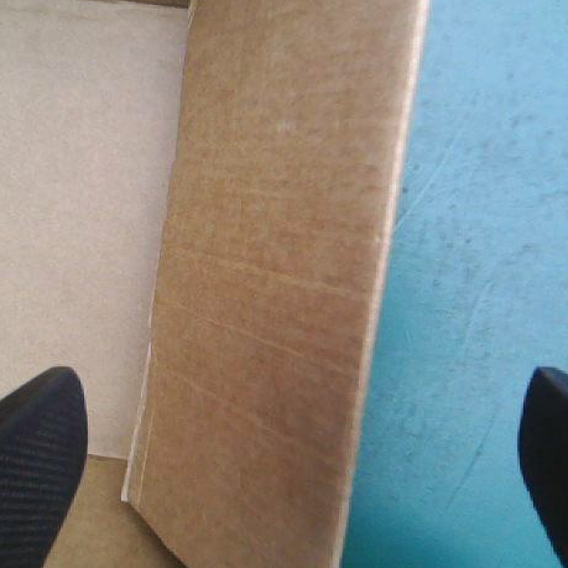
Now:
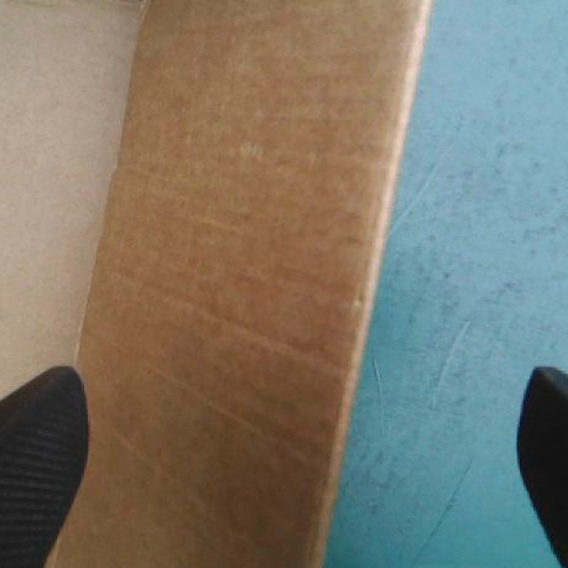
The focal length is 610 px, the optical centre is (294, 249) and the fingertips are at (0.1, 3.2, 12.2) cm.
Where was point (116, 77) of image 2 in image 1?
[159, 79]
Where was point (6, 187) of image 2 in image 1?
[69, 184]
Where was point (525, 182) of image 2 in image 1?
[539, 150]
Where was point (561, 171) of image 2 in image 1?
out of view
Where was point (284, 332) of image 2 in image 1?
[319, 272]
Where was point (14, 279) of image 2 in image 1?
[80, 265]
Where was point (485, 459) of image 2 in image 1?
[511, 409]
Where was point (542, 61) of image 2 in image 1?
[551, 34]
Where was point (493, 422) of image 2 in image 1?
[516, 374]
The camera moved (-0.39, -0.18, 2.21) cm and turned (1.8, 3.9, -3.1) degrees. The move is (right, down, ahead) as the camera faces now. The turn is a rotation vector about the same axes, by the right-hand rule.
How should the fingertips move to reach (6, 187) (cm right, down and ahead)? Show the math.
In image 1: (69, 184)
Lens distortion: small, but there's too little parallax to triangulate reliably
Depth ≈ 21.6 cm
Right of the camera = (x - centre x) * depth / focal length = (6 - 294) * 21.6 / 610 = -10.2 cm
Down from the camera = (y - centre y) * depth / focal length = (187 - 249) * 21.6 / 610 = -2.2 cm
Offset = (right, down, depth) - fingertips = (-10.2, -2.2, 21.6) - (0.1, 3.2, 12.2) = (-10.3, -5.4, 9.4) cm
Would the fingertips close on that exact spot? no
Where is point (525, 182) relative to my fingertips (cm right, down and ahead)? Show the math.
In image 1: (539, 150)
Lens distortion: small
Without the rotation = (539, 150) rotated by (-1.8, -3.9, 3.1) degrees = (495, 184)
Disparity in x = 495 - 525 = -30 px
Pixels from centre = 495 - 294 = 201 px
Depth = (focal length * move right - pixels from centre * move ahead) / disparity = (610 * (-0.39) - 201 * 2.21) / (-30) = (-237.9 - 444.21) / (-30) = -682.11 / (-30) = 22.7 cm
Right of the camera = (x - centre x) * depth / focal length = (525 - 294) * 22.7 / 610 = 8.6 cm
Down from the camera = (y - centre y) * depth / focal length = (182 - 249) * 22.7 / 610 = -2.5 cm
Offset = (right, down, depth) - fingertips = (8.6, -2.5, 22.7) - (0.1, 3.2, 12.2) = (8.5, -5.7, 10.5) cm
Would the fingertips close on that exact spot? no
